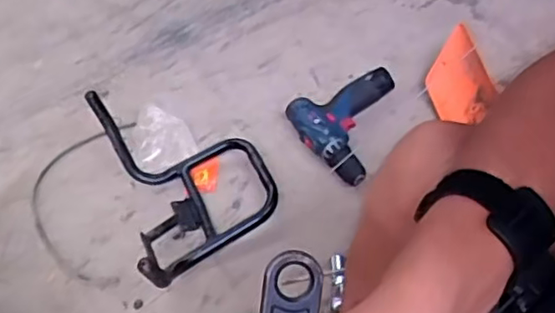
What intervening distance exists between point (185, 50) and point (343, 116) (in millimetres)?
394

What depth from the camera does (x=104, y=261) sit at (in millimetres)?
936

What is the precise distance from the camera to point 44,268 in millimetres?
949

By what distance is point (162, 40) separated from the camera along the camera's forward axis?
4.173 feet

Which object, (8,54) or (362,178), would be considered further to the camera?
(8,54)

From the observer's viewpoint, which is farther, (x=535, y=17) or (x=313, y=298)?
(x=535, y=17)

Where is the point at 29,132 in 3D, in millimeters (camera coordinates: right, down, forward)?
(-442, -45, 1146)

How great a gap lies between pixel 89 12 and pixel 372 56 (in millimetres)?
617

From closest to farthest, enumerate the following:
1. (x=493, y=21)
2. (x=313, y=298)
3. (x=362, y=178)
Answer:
(x=313, y=298), (x=362, y=178), (x=493, y=21)

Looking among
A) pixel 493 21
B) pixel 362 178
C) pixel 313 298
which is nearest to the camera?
pixel 313 298

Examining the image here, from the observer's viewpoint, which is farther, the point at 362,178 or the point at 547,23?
the point at 547,23

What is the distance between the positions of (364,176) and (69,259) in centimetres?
45.4

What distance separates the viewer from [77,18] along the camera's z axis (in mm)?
1337

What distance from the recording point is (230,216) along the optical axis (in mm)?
955

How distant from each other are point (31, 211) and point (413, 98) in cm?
64.9

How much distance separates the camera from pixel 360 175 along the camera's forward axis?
0.953 m

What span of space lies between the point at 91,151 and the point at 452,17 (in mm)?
749

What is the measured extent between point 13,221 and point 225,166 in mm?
339

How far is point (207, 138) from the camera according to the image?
3.505ft

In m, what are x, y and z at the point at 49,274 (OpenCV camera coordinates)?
(-0.326, 0.169, 0.935)

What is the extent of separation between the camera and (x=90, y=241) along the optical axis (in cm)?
96.5

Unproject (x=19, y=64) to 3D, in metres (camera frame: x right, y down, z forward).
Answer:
(-0.501, -0.181, 1.241)

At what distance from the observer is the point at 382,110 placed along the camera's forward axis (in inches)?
41.15
